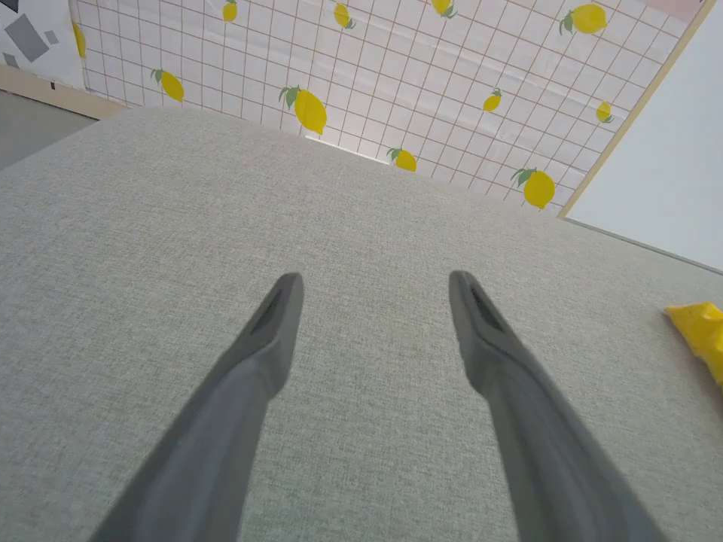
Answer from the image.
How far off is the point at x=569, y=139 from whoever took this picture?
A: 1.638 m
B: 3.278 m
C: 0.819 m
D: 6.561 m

C

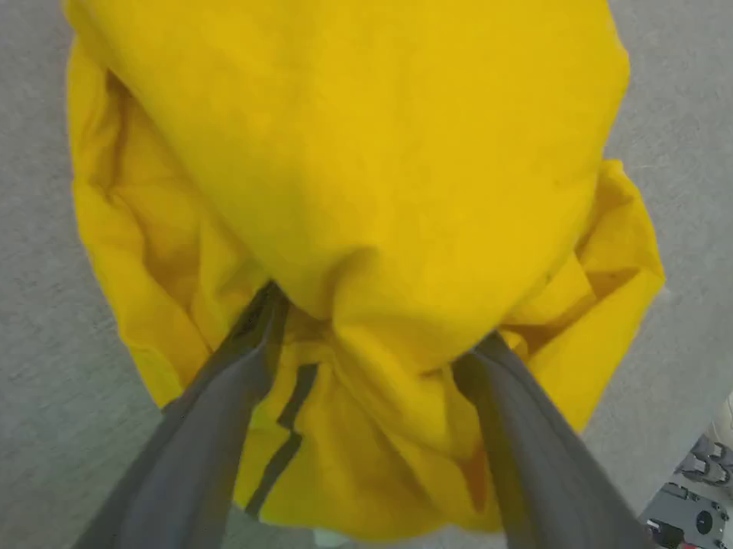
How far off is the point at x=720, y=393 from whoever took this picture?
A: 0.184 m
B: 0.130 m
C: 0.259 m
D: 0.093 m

A

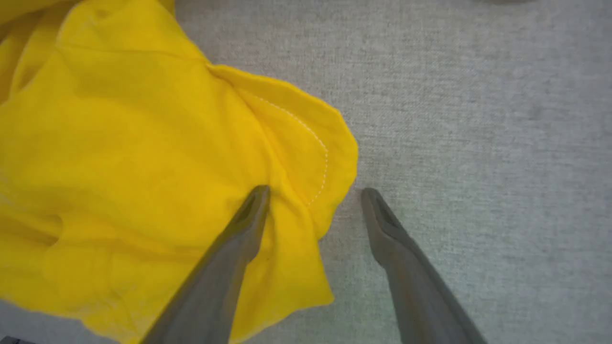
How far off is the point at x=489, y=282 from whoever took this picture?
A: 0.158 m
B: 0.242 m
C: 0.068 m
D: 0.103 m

D

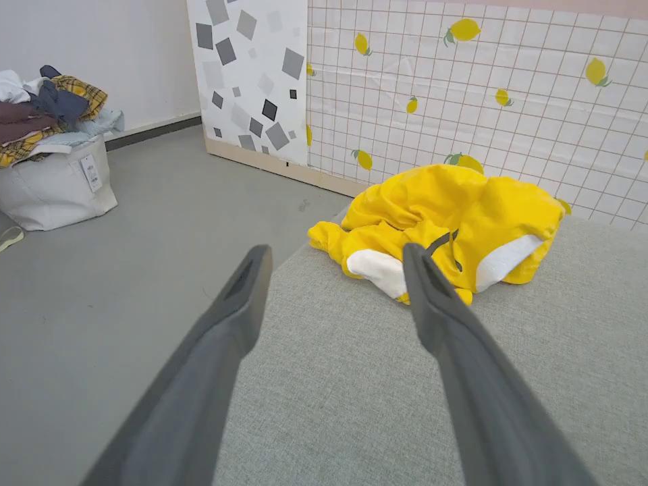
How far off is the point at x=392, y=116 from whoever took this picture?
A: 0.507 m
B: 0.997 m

B

